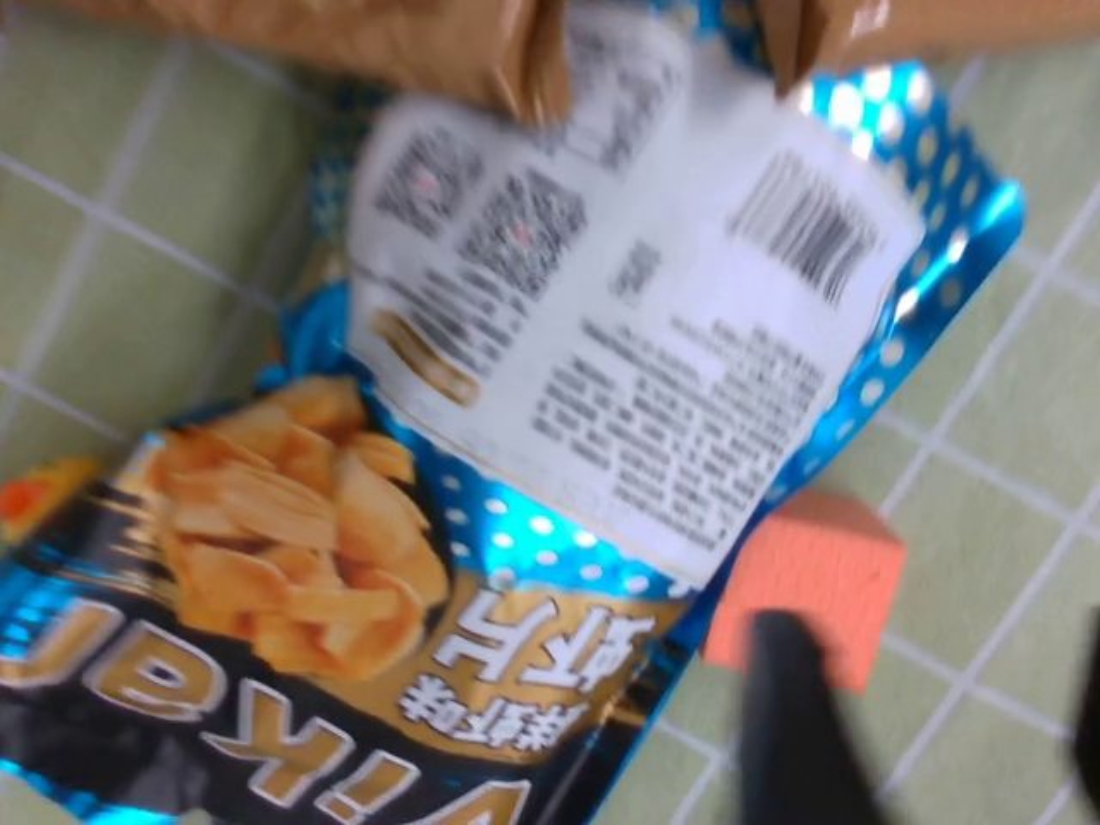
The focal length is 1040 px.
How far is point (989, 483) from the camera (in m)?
0.24
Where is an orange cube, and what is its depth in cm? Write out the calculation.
Location: (810, 578)
Endpoints: (734, 565), (888, 614)
Size in the image = √((888 - 734)² + (614 - 565)²) = 162 px
Real size ≈ 3.3 cm
Depth = focal length · real size / size in the image = 1040 · 3.3 / 162 = 21.2 cm
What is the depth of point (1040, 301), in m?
0.23
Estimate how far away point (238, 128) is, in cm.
22.7
